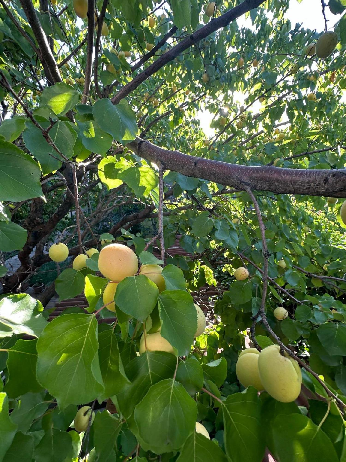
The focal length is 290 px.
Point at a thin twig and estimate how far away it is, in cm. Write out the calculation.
Pixel: (161, 212)
Endpoints: (161, 165), (163, 265)
Apparent size = sqrt((163 - 161)^2 + (265 - 165)^2) = 100 px
True size ≈ 10.6 cm
Distance = focal length * true size / apparent size = 290 * 10.6 / 100 = 30.7 cm
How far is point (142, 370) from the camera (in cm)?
23.4
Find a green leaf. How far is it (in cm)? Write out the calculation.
Pixel: (70, 360)
Endpoints: (68, 314), (72, 403)
Apparent size = sqrt((72 - 68)^2 + (403 - 314)^2) = 89 px
True size ≈ 6.5 cm
Distance = focal length * true size / apparent size = 290 * 6.5 / 89 = 21.2 cm
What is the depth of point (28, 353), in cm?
24.3
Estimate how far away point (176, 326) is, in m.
0.23
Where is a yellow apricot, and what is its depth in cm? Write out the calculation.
Pixel: (279, 374)
Endpoints: (266, 347), (293, 400)
Apparent size = sqrt((293 - 266)^2 + (400 - 347)^2) = 59 px
True size ≈ 5.5 cm
Distance = focal length * true size / apparent size = 290 * 5.5 / 59 = 27.0 cm
